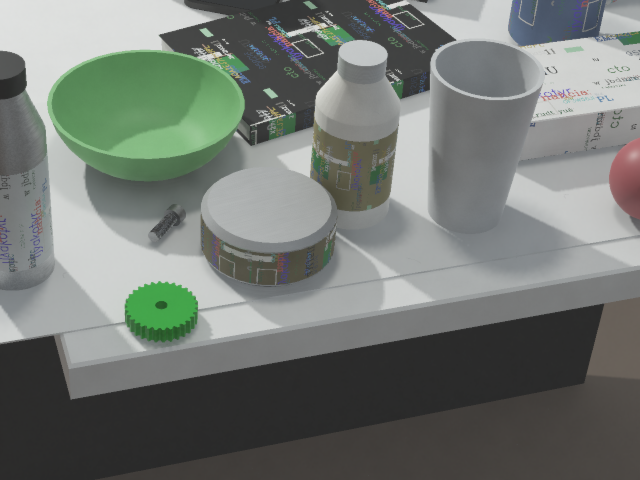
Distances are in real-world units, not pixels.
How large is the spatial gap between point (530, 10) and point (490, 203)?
0.770 ft

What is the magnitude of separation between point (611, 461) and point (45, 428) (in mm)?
783

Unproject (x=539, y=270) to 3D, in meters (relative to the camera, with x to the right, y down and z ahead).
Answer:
(0.140, 0.019, 0.905)

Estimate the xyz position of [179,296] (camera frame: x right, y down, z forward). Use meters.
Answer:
(-0.084, 0.034, 0.846)

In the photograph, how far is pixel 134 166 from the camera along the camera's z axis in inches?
35.52

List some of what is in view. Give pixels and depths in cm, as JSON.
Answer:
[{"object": "gear", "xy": [161, 311], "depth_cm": 83.4}, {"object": "bottle", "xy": [357, 135], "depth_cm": 87.6}]

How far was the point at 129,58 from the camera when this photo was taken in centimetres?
99.4

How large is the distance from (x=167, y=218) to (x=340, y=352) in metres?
1.019

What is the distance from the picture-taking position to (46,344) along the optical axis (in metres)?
1.726

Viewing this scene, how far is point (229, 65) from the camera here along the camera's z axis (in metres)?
1.036

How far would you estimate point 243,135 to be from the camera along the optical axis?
99.5 cm

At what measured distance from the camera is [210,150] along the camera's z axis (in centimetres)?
91.7

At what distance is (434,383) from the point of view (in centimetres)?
200.1

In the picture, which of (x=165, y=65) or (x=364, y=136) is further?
(x=165, y=65)

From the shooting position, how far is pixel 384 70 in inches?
34.26

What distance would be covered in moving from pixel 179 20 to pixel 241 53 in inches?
3.56

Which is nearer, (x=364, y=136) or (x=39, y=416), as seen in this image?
(x=364, y=136)

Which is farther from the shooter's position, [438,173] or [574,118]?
[574,118]
